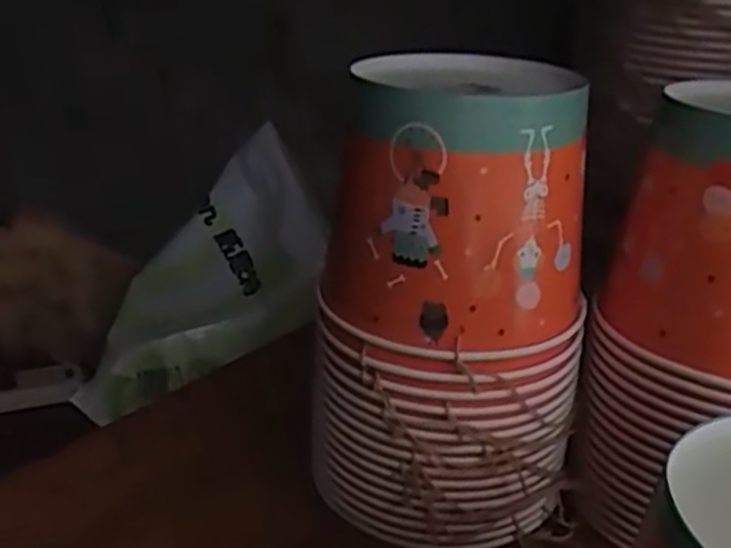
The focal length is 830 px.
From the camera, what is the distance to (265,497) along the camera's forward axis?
53.0 centimetres

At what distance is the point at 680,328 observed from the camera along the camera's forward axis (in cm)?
44.0

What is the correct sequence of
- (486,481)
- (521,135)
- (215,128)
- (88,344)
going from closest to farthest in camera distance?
(521,135), (486,481), (88,344), (215,128)

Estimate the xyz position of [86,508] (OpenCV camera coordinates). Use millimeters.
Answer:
(-177, 148, 526)

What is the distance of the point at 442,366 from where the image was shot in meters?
0.44

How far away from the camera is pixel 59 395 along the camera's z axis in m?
0.97

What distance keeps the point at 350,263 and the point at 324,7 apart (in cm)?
65.6

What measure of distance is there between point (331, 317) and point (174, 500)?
0.560 feet

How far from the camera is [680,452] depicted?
12.35 inches

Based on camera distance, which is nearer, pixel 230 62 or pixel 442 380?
pixel 442 380

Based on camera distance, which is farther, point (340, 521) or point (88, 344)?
point (88, 344)

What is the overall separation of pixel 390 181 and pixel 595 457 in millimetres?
217

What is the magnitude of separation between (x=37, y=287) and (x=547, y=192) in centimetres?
79.6

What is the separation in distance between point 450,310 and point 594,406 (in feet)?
0.43

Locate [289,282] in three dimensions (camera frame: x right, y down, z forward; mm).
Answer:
(-88, 10, 965)

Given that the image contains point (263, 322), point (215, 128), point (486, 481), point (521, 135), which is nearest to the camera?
point (521, 135)

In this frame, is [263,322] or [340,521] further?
[263,322]

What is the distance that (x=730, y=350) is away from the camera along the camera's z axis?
42.6cm

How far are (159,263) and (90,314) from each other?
0.446 ft

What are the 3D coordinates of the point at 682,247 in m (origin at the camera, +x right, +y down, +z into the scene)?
(0.165, -0.014, 0.431)

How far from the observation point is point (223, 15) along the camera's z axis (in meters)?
0.99

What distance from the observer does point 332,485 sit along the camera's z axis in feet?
1.67

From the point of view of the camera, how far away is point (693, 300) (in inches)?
16.95
